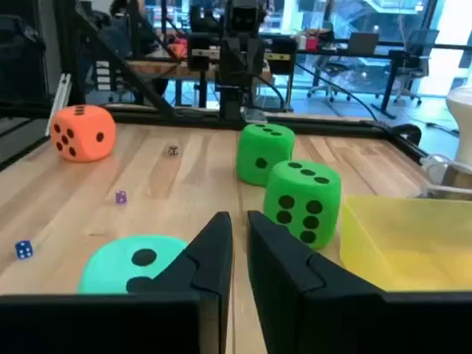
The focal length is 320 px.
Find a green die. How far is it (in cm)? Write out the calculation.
Position in the image: (304, 190)
Endpoints: (266, 195), (338, 210)
Apparent span = √((338 - 266)² + (210 - 195)²) = 74 px
True span ≈ 7.7 cm
Depth = focal length · true span / apparent span = 320 · 7.7 / 74 = 33.3 cm
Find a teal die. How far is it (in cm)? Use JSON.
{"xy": [131, 260], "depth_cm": 22.4}
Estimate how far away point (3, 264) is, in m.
0.32
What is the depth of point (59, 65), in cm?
70.4
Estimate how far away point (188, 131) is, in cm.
72.1
